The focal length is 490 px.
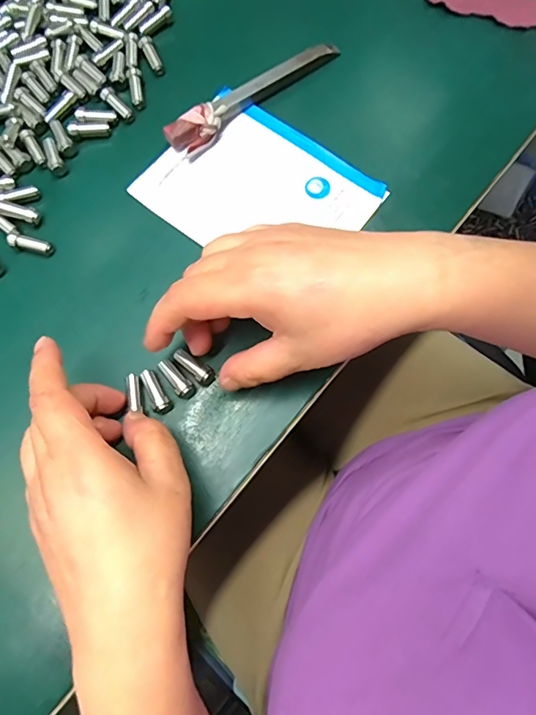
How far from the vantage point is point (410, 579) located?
0.215 meters

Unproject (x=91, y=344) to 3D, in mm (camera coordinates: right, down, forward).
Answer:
(-109, -8, 303)

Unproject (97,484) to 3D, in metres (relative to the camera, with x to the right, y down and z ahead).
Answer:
(-0.075, 0.056, 0.215)

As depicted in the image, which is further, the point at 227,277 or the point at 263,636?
the point at 263,636

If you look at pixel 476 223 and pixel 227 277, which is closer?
pixel 227 277

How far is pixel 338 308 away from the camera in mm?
223

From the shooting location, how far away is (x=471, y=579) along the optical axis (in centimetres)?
20.3

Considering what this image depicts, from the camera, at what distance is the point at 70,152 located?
337 mm

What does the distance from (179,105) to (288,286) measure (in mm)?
222

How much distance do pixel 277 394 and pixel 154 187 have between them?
0.539 feet

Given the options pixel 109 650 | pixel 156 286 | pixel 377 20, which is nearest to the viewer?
pixel 109 650

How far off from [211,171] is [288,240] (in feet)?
0.436

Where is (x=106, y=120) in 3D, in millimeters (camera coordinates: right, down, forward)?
(-112, -165, 340)

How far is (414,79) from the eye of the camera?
409mm

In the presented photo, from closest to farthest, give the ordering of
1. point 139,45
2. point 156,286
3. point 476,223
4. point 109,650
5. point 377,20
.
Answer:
1. point 109,650
2. point 156,286
3. point 139,45
4. point 377,20
5. point 476,223

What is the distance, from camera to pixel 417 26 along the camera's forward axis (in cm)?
37.9

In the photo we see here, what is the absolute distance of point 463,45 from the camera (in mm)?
368

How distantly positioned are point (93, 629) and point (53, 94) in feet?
1.129

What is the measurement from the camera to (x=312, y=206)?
326 millimetres

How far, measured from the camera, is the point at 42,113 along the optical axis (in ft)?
1.131

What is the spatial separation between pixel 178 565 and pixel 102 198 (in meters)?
0.241

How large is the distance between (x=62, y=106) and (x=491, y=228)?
101.3cm

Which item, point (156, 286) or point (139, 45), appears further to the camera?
point (139, 45)
